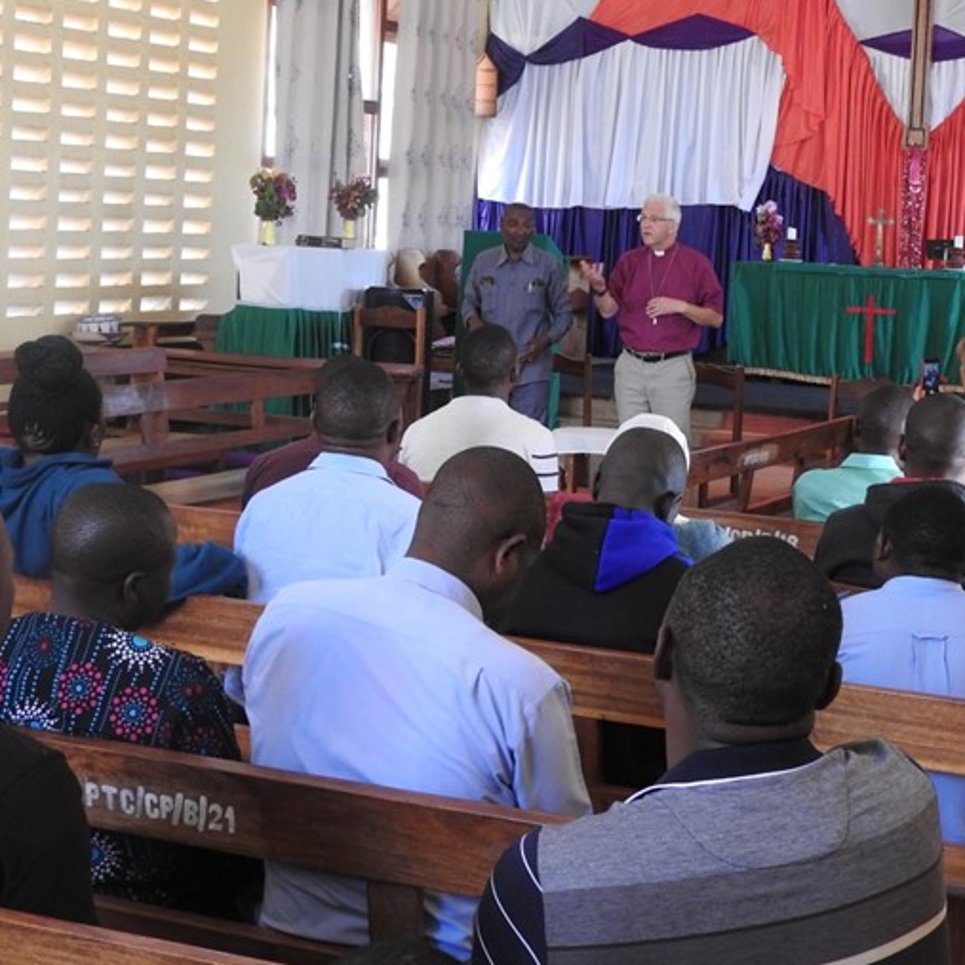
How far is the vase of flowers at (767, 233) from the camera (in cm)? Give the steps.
Edge pixels: (768, 200), (770, 260)
Physical size ~ 38.6 cm
Size in the image = sqrt((770 - 768)**2 + (260 - 200)**2) = 60 px
Focal length ~ 1790 px
Distance = focal length * physical size / size in the image = 1790 * 38.6 / 60 = 1151.6 cm
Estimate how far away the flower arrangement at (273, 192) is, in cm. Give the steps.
Edge pixels: (273, 168), (273, 222)
Physical size ~ 30.9 cm
Size in the image = 222 - 168 = 54 px
Distance = focal length * physical size / size in the image = 1790 * 30.9 / 54 = 1024.3 cm
